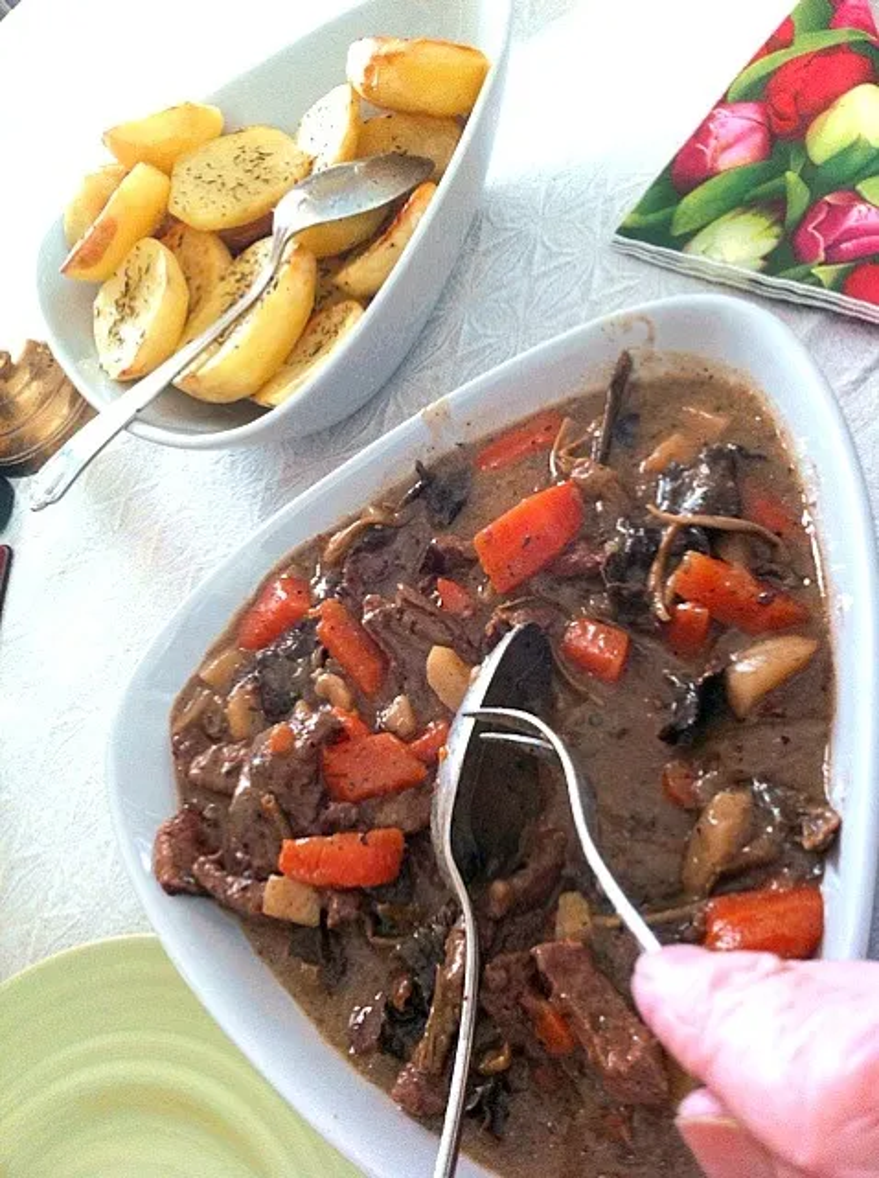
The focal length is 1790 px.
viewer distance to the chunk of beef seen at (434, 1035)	52.2 cm
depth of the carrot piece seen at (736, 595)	54.3 cm
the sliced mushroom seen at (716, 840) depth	51.0 cm
